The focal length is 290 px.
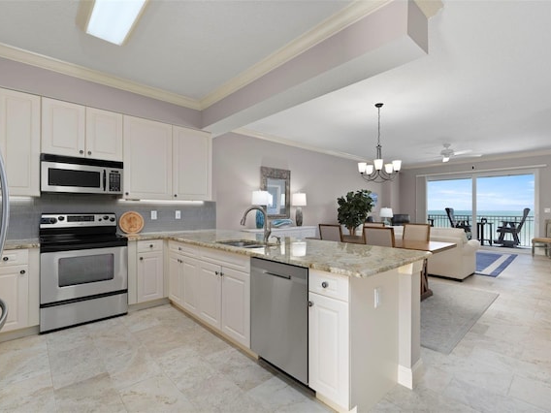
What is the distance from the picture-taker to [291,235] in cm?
563

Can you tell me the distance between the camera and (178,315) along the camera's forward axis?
10.8 ft

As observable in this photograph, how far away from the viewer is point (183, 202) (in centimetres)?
416

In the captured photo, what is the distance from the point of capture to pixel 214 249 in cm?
266

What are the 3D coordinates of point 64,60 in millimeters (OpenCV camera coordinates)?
(-2102, -1458, 2966)

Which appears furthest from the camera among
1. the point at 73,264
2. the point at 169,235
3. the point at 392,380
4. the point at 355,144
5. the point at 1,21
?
the point at 355,144

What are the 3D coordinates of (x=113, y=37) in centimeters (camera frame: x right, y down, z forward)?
(-134, -140, 244)

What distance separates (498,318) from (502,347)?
797 millimetres

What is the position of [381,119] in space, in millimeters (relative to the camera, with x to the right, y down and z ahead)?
(1783, -1453, 4767)

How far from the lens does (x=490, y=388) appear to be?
190 cm

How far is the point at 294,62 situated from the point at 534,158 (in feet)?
26.6

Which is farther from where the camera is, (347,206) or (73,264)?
(347,206)

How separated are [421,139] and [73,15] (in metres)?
5.96

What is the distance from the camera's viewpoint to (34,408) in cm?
179

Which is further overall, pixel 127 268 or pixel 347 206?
pixel 347 206

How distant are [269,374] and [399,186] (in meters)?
9.29

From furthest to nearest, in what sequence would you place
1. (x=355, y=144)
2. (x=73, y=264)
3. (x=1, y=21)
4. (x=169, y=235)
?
(x=355, y=144)
(x=169, y=235)
(x=73, y=264)
(x=1, y=21)

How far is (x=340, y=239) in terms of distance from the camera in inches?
177

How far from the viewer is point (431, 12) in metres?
2.03

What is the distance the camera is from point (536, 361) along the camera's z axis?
2.21 metres

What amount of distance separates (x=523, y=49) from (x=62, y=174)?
4662 millimetres

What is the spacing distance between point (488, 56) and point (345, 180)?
5121 mm

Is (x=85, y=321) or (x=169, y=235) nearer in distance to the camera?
(x=85, y=321)
